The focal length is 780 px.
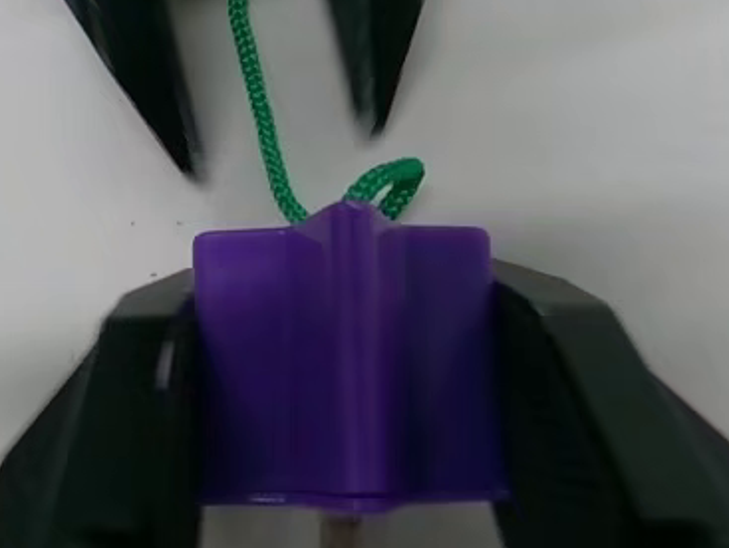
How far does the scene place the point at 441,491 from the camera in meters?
0.08

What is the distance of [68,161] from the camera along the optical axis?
0.10 m

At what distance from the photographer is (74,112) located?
0.336 feet

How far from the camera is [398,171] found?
10.4 centimetres

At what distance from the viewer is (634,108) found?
4.32 inches

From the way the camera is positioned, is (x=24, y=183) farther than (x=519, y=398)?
Yes

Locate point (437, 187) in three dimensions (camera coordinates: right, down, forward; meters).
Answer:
(0.009, -0.012, 0.105)

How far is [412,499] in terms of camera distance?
0.08m

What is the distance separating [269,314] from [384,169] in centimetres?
3.3

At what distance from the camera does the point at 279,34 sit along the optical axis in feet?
0.35

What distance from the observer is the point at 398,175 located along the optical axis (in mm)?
104

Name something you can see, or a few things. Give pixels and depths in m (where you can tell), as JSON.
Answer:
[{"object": "green lace", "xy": [243, 22]}, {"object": "purple block", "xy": [348, 358], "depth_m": 0.075}]

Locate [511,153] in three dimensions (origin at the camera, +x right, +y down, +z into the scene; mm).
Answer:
(19, -16, 107)

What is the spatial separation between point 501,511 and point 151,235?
0.05 meters

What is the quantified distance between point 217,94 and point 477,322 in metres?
0.05

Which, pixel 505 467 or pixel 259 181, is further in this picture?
pixel 259 181
